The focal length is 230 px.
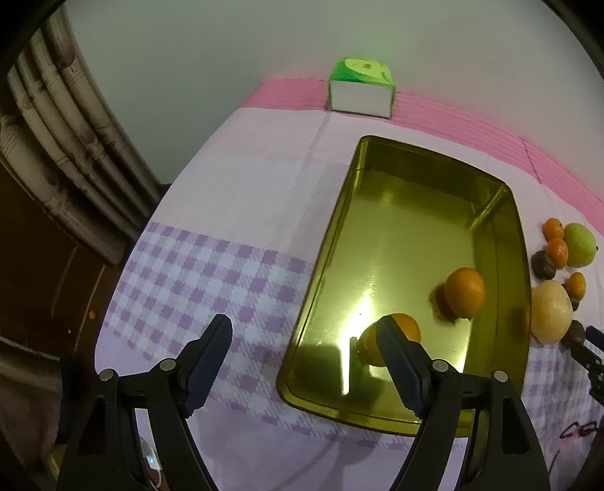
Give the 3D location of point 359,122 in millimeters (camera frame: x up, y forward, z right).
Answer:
(189, 287, 81)

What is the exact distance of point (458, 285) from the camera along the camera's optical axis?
0.146m

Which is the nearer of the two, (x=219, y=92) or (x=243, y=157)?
(x=243, y=157)

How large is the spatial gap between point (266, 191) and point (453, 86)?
0.406m

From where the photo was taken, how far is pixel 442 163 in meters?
0.188

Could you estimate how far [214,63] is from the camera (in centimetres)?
36.3

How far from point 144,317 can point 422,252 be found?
0.270 m

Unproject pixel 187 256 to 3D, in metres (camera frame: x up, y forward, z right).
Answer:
(-0.001, 0.208, -0.112)

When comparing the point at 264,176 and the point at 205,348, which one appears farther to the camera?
the point at 264,176

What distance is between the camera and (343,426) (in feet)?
0.445

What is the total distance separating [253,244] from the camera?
0.679 feet

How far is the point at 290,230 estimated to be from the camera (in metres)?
0.210

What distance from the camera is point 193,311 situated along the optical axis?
0.601 ft

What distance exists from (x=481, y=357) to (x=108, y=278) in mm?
1228

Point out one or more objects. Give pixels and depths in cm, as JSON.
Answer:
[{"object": "gold-lined tin", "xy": [381, 211], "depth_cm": 21.3}]

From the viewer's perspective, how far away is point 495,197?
0.183m

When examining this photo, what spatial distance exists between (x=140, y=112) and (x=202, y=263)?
72.1cm

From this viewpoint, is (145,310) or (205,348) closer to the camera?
(205,348)
